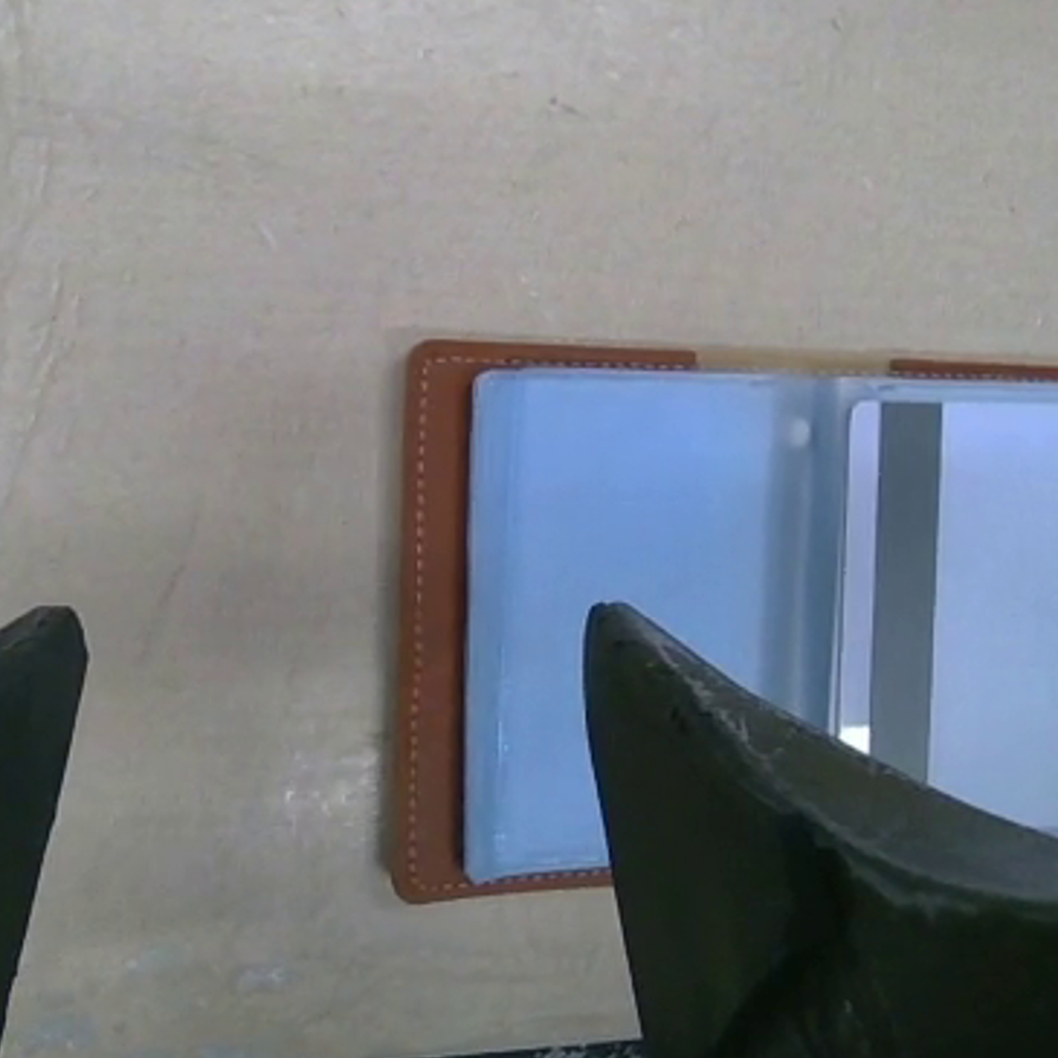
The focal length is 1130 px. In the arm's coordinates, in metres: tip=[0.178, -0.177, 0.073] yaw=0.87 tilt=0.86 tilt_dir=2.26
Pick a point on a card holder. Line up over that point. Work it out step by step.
Card holder: at (772, 404)
Where the gripper would land: (275, 580)
Gap right in the image: about 0.094 m
Gap up in the image: about 0.032 m
Image right, in the arm's axes = (cos(yaw), sin(yaw)) = (cos(0.87), sin(0.87)) = (0.645, 0.764)
Image up, in the arm's axes = (-sin(yaw), cos(yaw)) = (-0.764, 0.645)
Move = gap right * image right + gap up * image up = 0.094 * (0.645, 0.764) + 0.032 * (-0.764, 0.645) = (0.036, 0.092) m
Goal = tip + move = (0.178, -0.177) + (0.036, 0.092) = (0.214, -0.085) m
Length of the move = sqrt(0.036^2 + 0.092^2) = 0.099 m
Lined up before the move (within 0.02 m)? 0.099 >= 0.02, so no
